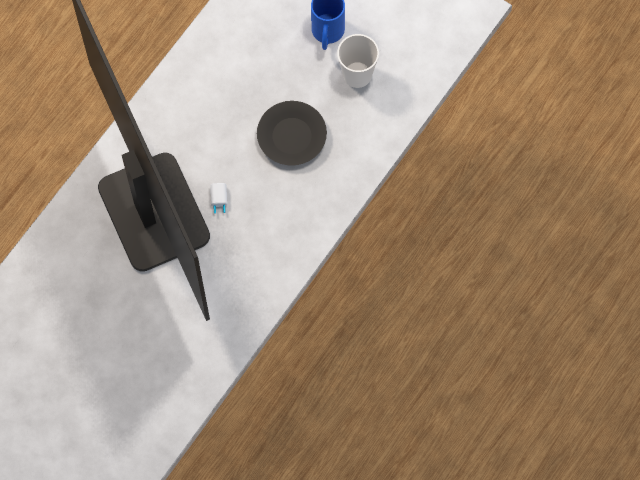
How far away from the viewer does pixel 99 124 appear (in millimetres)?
5216

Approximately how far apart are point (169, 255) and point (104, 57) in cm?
53.8

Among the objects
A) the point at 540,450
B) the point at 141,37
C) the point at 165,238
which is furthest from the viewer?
the point at 141,37

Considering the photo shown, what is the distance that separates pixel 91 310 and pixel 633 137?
5.604ft

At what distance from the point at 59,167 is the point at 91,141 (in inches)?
4.13

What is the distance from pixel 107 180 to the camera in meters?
4.18

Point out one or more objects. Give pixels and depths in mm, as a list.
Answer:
- plug [218, 196]: 4150 mm
- cup [357, 59]: 4255 mm

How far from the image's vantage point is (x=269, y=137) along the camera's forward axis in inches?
165.63

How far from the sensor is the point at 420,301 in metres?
5.05

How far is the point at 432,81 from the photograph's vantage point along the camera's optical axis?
4254 mm

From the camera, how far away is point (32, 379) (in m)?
4.05

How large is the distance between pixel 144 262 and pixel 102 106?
3.931 feet

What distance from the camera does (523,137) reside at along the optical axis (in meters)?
5.20

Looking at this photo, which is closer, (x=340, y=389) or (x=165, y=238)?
(x=165, y=238)

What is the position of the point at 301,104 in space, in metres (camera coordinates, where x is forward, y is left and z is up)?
(4.219, 0.038, 0.278)

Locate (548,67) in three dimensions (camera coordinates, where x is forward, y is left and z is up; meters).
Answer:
(5.260, -0.584, 0.441)

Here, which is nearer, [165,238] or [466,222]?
[165,238]

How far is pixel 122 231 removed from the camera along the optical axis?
413.9cm
